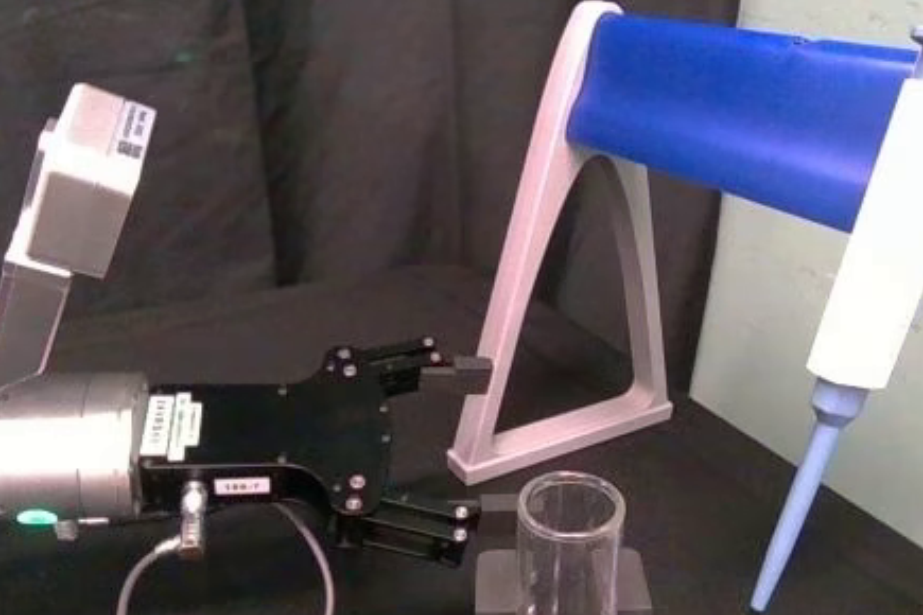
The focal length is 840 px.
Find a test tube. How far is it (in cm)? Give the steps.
Position in the image: (571, 512)
Endpoints: (521, 609), (617, 611)
Size in pixels = √((617 - 521)² + (611 - 609)²) = 96 px
Physical size ≈ 1.6 cm
Depth = focal length · physical size / size in pixels = 840 · 1.6 / 96 = 14.0 cm
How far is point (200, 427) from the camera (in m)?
0.331
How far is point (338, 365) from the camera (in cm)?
37.4
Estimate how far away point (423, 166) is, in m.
0.823
